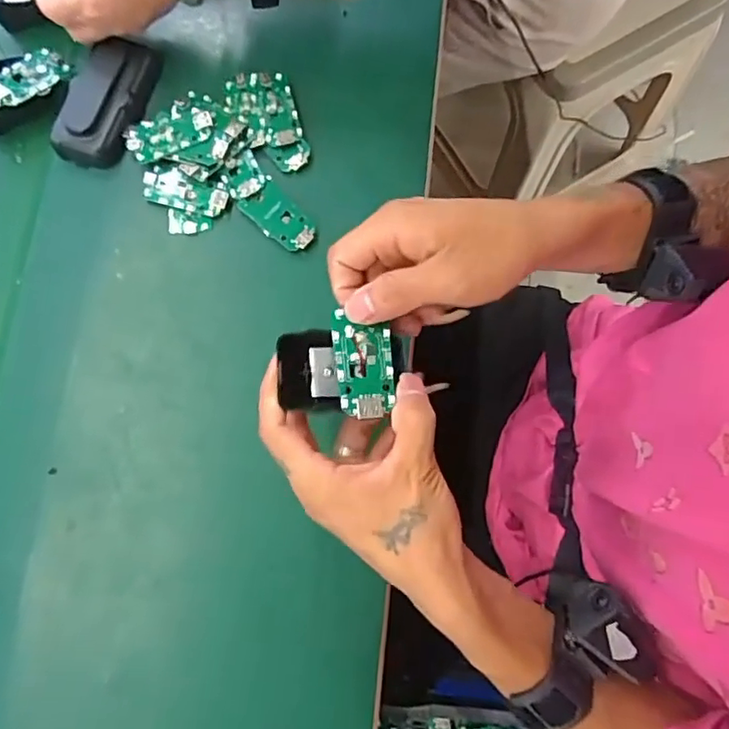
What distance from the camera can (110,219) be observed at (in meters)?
0.45

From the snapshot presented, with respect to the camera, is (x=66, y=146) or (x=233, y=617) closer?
(x=233, y=617)

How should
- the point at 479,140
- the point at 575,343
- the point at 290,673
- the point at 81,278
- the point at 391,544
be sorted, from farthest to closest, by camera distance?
the point at 479,140 → the point at 575,343 → the point at 81,278 → the point at 290,673 → the point at 391,544

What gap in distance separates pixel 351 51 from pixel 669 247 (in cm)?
32.9

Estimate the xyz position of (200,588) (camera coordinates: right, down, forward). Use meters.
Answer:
(-0.114, 0.155, 0.395)

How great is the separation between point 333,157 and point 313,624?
364mm

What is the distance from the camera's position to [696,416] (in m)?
0.30

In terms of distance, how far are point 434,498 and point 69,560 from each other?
263 mm

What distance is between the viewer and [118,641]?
0.38m

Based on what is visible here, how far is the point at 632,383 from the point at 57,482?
400mm

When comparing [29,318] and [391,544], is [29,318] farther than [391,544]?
Yes

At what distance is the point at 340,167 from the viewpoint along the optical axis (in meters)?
0.47

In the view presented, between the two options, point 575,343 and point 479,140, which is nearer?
point 575,343

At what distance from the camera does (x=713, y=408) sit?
0.29 metres

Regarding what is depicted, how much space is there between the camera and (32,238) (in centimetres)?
44.8

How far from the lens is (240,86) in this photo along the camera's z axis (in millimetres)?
463

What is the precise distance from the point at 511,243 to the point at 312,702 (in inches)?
13.19

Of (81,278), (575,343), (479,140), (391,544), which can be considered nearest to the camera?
(391,544)

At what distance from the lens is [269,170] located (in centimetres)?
45.2

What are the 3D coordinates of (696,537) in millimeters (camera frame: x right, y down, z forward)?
(156, 81, 268)

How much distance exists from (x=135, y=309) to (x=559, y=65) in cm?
65.9

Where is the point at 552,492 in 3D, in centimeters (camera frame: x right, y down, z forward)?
(16.5, 11.2, 50.1)

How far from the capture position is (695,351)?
1.026 ft
